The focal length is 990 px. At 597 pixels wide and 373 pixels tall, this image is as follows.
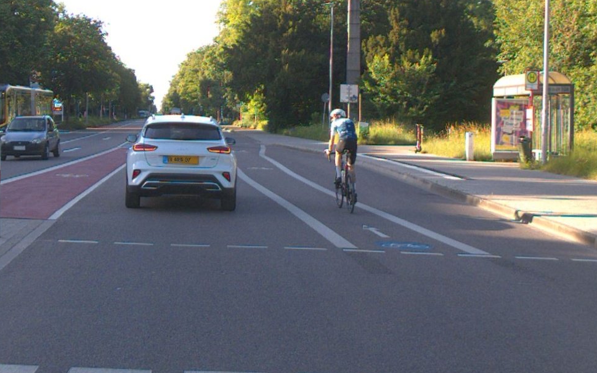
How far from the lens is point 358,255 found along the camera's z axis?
1146cm

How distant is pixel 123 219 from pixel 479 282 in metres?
6.16

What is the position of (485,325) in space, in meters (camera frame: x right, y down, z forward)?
(1.41, 1.00, 7.80)

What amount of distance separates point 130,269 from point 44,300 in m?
1.77

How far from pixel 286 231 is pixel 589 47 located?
138 feet

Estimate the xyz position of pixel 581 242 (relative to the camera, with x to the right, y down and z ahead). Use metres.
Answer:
(3.76, 0.70, 13.82)

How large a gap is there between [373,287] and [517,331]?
1.99 meters

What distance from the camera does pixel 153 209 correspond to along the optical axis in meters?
15.9

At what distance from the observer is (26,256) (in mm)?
10570

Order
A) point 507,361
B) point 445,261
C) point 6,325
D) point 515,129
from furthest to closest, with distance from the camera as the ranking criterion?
point 515,129 > point 445,261 > point 6,325 > point 507,361

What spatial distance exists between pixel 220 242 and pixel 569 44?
41.4 m

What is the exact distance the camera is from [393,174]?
94.4 feet

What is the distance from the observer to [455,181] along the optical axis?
78.4ft

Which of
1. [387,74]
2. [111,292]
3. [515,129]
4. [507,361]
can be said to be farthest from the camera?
[387,74]

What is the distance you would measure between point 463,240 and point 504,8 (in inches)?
1846

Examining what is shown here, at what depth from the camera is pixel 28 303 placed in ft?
26.1

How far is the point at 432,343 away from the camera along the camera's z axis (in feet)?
23.3

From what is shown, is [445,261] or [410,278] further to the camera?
[445,261]

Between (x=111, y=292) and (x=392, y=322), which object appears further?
(x=111, y=292)

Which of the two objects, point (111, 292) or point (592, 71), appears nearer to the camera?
point (111, 292)

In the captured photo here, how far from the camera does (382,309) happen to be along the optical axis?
8.25 m

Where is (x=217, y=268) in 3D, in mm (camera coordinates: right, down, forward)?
(-820, 778, 10030)

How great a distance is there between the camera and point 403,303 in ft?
28.2
